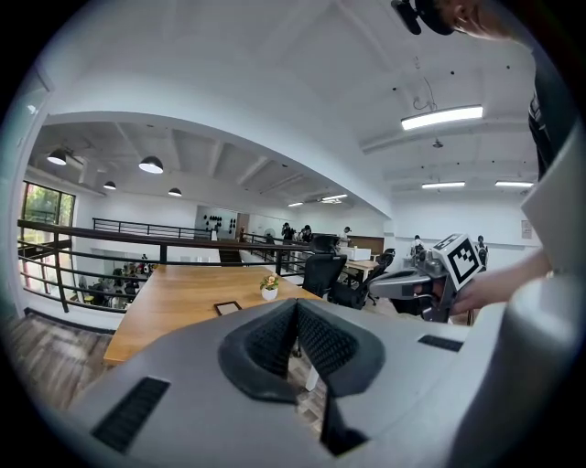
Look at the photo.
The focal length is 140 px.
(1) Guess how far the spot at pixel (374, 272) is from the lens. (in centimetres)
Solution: Close to 141.2 centimetres.
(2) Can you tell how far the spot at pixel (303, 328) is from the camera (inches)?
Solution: The depth is 3.7 inches.
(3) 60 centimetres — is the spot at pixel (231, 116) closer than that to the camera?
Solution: no
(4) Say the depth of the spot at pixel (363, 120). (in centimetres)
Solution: I'd estimate 213.3 centimetres.
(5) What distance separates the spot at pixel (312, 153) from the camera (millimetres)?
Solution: About 2019 millimetres from the camera.
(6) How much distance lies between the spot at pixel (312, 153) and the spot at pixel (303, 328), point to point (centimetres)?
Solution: It comes to 237.2 centimetres.
